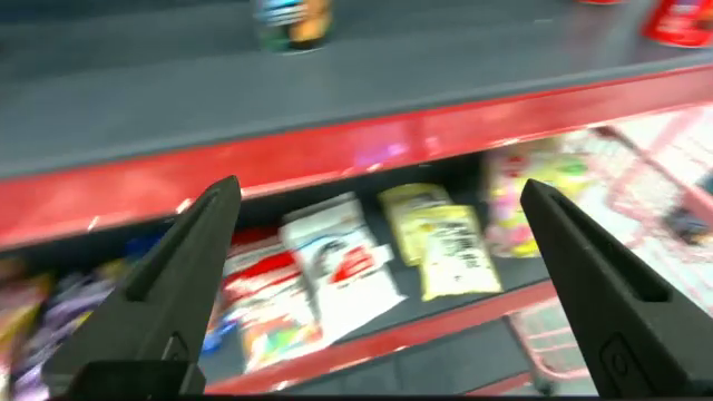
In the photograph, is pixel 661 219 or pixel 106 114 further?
pixel 661 219

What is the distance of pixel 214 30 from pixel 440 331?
0.561 meters

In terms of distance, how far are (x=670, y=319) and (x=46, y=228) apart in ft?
1.062

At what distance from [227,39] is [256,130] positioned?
18.2 centimetres

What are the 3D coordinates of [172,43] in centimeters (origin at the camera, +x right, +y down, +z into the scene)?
(-19.1, -17.2, 38.0)

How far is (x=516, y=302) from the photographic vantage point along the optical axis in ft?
2.163

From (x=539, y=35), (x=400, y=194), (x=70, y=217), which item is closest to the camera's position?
(x=70, y=217)

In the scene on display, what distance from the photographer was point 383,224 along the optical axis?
73.7 centimetres

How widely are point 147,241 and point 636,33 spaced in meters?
0.766

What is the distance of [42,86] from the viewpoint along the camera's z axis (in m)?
0.319

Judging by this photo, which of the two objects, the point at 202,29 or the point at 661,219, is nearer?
the point at 202,29

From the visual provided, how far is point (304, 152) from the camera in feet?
0.903

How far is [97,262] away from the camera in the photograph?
654 mm

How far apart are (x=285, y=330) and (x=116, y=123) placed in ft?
1.289

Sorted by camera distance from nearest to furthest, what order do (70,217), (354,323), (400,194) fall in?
(70,217) < (354,323) < (400,194)

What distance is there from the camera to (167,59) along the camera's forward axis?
35.3cm

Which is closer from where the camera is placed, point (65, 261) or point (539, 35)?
point (539, 35)

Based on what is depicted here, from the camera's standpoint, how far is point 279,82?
31.8 cm

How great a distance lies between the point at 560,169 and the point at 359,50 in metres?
0.422

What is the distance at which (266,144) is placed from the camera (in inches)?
10.54

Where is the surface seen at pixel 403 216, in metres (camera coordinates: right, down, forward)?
(0.097, 0.018, 0.724)

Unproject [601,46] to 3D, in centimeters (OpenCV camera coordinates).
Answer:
(24.7, -16.2, 36.2)

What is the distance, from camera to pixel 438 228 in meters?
0.697
